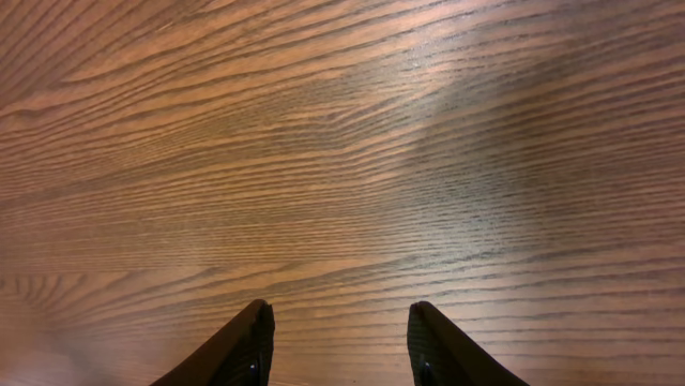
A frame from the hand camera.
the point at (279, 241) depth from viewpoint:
0.237 m
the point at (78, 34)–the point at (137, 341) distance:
0.303 m
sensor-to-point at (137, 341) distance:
0.369 m
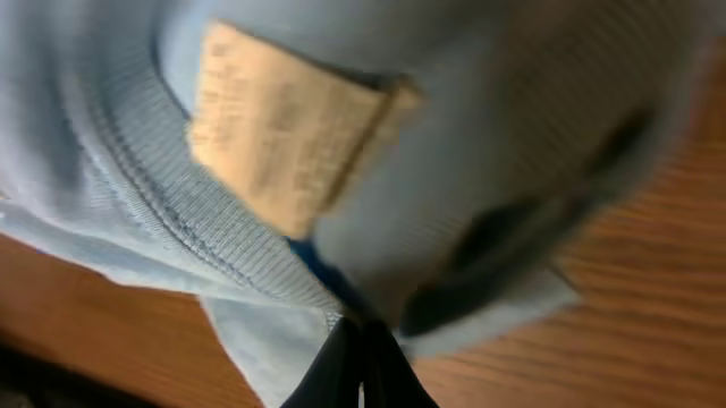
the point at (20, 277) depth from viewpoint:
0.251 m
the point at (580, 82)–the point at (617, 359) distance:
0.104 m
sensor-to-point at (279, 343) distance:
0.183 m
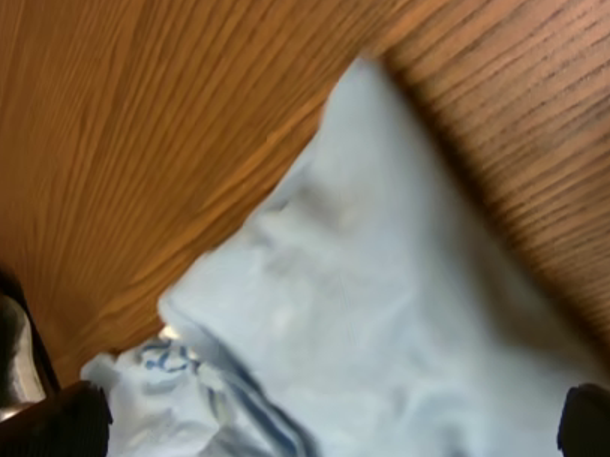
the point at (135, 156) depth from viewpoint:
0.344 m
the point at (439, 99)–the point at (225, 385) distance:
0.208 m
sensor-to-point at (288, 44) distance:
0.228 m
